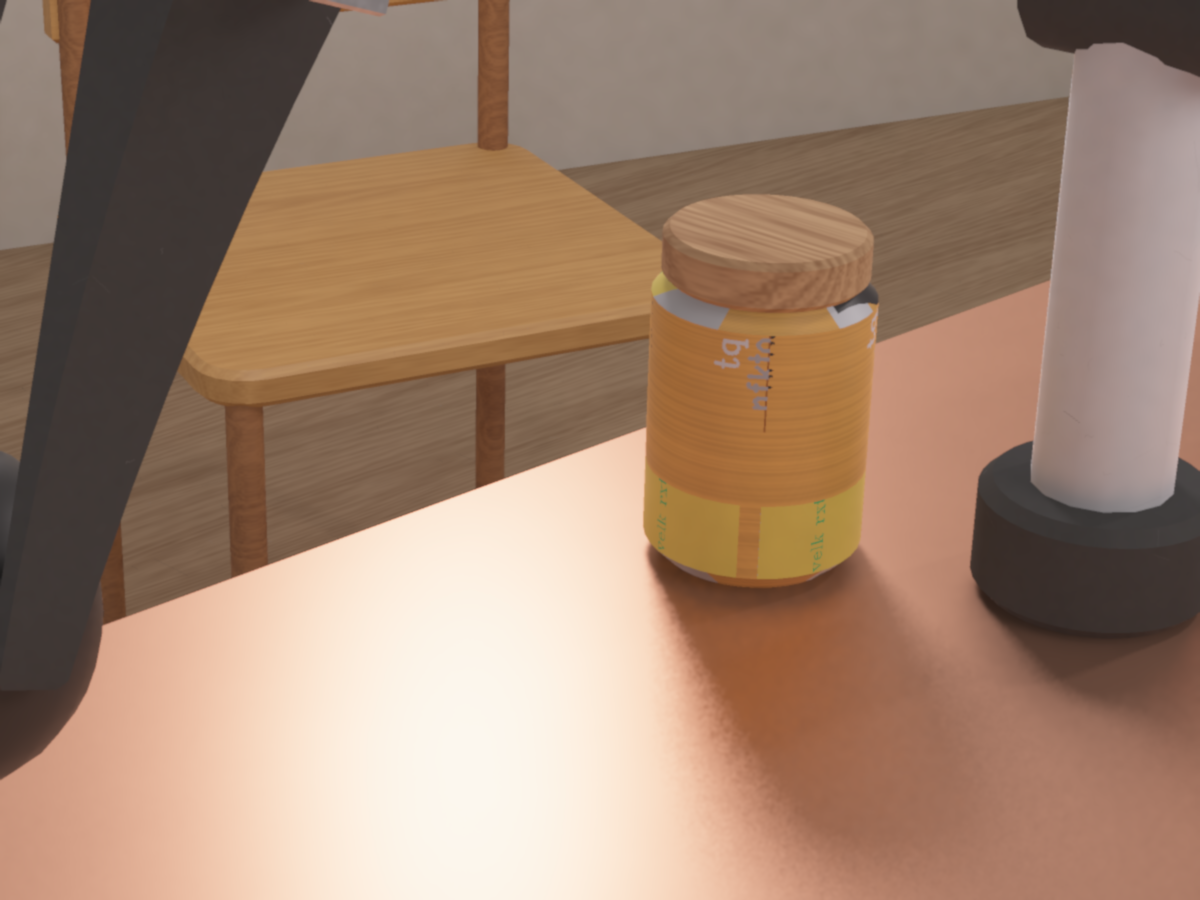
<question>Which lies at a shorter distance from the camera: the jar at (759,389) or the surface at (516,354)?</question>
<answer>jar at (759,389)</answer>
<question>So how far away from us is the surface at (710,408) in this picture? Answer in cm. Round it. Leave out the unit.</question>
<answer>75</answer>
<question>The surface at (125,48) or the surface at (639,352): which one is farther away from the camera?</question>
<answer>surface at (639,352)</answer>
